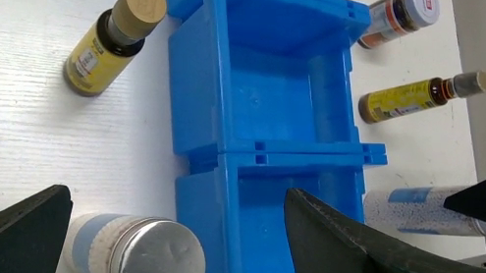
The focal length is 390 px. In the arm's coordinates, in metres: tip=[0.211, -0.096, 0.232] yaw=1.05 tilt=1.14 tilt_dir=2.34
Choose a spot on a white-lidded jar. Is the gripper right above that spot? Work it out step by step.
White-lidded jar: pixel (144, 261)
Where the gripper would land: (54, 209)
Offset right in the picture ≈ 0.021 m
Offset up in the picture ≈ -0.032 m
Picture right, in the arm's axes = (cos(yaw), sin(yaw)) = (cos(1.05), sin(1.05)) = (0.498, 0.867)
Picture up, in the arm's axes = (-sin(yaw), cos(yaw)) = (-0.867, 0.498)
Move = offset right × picture right + offset up × picture up = 0.021 × (0.498, 0.867) + (-0.032) × (-0.867, 0.498) = (0.038, 0.002) m
Goal = tip + move = (0.211, -0.096) + (0.038, 0.002) = (0.249, -0.094) m
Length of the move = √(0.038² + 0.002²) = 0.038 m
Lined up (within 0.02 m)? 0.038 ≥ 0.02, so no
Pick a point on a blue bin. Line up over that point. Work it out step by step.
Blue bin: pixel (230, 202)
Where the gripper would land: (54, 209)
Offset right in the picture ≈ 0.107 m
Offset up in the picture ≈ 0.005 m
Picture right, in the arm's axes = (cos(yaw), sin(yaw)) = (cos(1.05), sin(1.05)) = (0.498, 0.867)
Picture up, in the arm's axes = (-sin(yaw), cos(yaw)) = (-0.867, 0.498)
Move = offset right × picture right + offset up × picture up = 0.107 × (0.498, 0.867) + 0.005 × (-0.867, 0.498) = (0.049, 0.095) m
Goal = tip + move = (0.211, -0.096) + (0.049, 0.095) = (0.260, -0.001) m
Length of the move = √(0.049² + 0.095²) = 0.107 m
Lined up already (within 0.02 m)? 0.107 ≥ 0.02, so no
